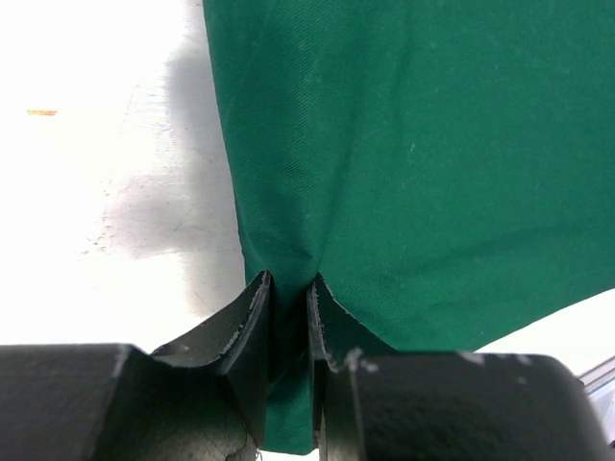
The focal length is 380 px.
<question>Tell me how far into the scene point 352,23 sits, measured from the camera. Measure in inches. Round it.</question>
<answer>around 6 in</answer>
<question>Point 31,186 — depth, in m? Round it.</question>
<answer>around 0.15 m</answer>
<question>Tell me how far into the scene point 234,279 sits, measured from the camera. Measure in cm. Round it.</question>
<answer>around 21 cm</answer>
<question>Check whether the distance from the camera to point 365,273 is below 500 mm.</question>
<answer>yep</answer>
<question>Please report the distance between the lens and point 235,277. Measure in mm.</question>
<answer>around 205 mm</answer>
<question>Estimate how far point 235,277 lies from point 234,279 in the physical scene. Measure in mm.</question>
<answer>around 2 mm</answer>
